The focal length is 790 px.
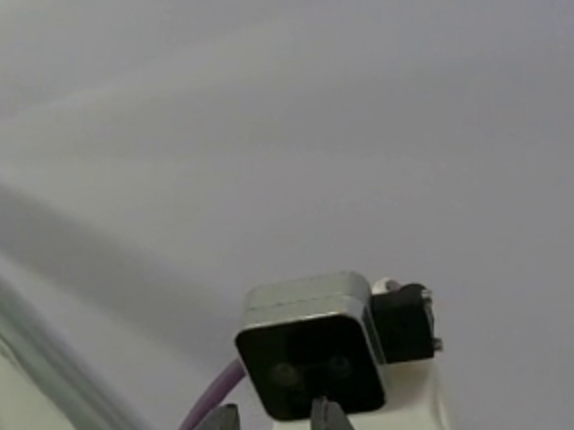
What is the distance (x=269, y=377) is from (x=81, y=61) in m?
0.522

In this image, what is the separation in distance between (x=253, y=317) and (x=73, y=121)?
1.733ft

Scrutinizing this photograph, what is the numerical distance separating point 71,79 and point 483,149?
1.194 ft

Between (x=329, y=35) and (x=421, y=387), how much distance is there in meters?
0.399

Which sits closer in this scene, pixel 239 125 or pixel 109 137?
pixel 239 125

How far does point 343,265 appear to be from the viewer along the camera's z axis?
63.9cm

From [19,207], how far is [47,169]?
58mm

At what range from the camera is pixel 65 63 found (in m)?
0.711

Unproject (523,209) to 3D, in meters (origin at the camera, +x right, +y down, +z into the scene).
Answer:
(0.169, -0.004, 0.568)

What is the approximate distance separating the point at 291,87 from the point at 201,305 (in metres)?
0.216

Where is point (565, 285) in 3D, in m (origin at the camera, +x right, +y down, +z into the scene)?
(0.203, 0.051, 0.569)

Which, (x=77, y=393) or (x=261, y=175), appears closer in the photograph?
(x=261, y=175)

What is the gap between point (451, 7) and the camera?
0.556 meters

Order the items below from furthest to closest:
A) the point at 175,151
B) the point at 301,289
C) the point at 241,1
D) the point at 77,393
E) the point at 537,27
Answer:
the point at 77,393 → the point at 175,151 → the point at 241,1 → the point at 537,27 → the point at 301,289

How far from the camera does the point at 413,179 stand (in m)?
0.598

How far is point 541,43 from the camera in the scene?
1.763ft

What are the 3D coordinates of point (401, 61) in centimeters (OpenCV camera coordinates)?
(8.1, -10.8, 58.0)

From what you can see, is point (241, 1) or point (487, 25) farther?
point (241, 1)

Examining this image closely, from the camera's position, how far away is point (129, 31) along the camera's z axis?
2.210 feet

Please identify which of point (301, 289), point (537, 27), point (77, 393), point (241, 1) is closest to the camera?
point (301, 289)

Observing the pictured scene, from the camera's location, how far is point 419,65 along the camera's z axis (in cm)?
57.5

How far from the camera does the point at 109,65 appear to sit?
0.692 metres

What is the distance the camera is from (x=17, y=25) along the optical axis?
2.374ft
